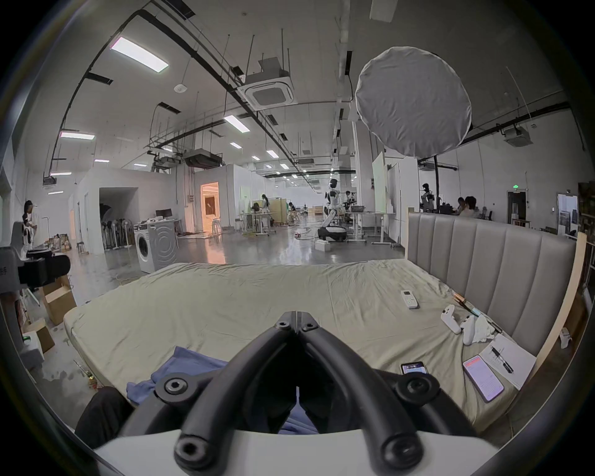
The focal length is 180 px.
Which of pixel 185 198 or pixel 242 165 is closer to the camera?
pixel 185 198

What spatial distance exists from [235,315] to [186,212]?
758.9cm

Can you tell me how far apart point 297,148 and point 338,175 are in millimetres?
2340

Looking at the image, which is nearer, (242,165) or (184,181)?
(184,181)

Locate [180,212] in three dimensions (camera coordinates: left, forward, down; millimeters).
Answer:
(5061, 6463, -1112)

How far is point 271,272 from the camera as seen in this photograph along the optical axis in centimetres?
111.0

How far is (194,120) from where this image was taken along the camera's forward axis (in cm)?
529.3

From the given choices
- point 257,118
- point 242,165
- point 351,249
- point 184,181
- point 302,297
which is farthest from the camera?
point 242,165

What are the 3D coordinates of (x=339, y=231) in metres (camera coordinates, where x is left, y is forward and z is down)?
(-1.006, 4.117, -0.164)

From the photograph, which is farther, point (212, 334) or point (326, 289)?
point (326, 289)

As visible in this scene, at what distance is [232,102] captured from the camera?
4.44m

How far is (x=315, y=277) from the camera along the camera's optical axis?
1.00 m

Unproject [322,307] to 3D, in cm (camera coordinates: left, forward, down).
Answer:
(-10.0, 67.7, 28.3)

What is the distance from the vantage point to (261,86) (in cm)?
245.7

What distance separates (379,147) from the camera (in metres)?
5.24

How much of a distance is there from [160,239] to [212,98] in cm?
530.3

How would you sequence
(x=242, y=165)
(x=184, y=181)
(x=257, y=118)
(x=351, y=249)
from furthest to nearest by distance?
(x=242, y=165)
(x=184, y=181)
(x=257, y=118)
(x=351, y=249)

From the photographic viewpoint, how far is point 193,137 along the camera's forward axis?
5969mm

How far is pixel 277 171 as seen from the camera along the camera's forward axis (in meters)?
7.35

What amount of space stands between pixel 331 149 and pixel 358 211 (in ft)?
14.64

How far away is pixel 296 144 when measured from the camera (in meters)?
7.40

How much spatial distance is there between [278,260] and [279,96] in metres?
3.32

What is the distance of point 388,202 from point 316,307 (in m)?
3.65
